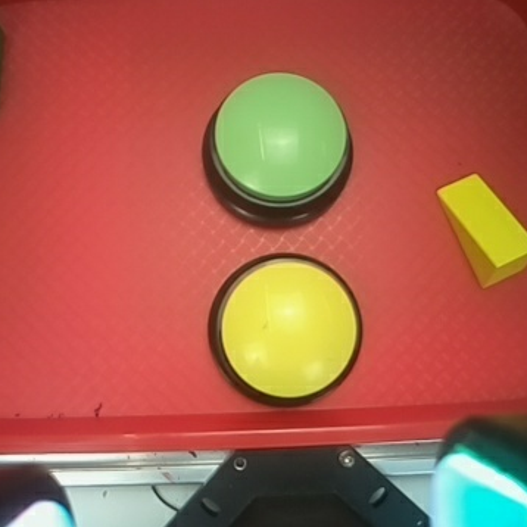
the wedge measured length ... 0.067 m
required jaw opening for the wedge ... 0.034 m
